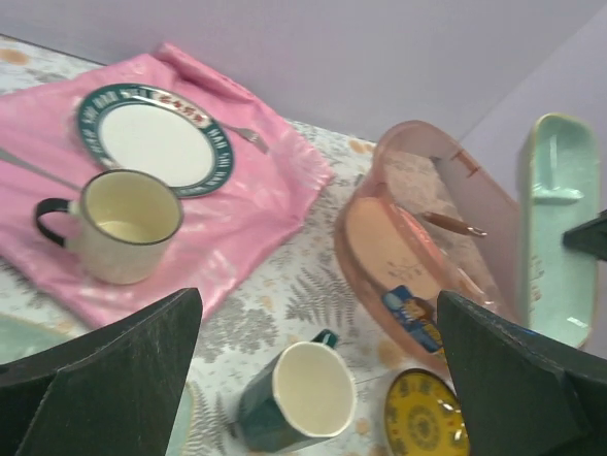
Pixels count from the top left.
Q: To get the mug at <129, 214> over to the yellow plate at <425, 425>, would it have to go right or left in the image?
A: right
Q: Up or down in the image: which way must the yellow plate at <425, 425> move to reach the mug at <129, 214>?
A: up
Q: Is advancing the gripper 10 cm enough to take its fingertips past the mug at <129, 214>? Answer yes or no.
A: no
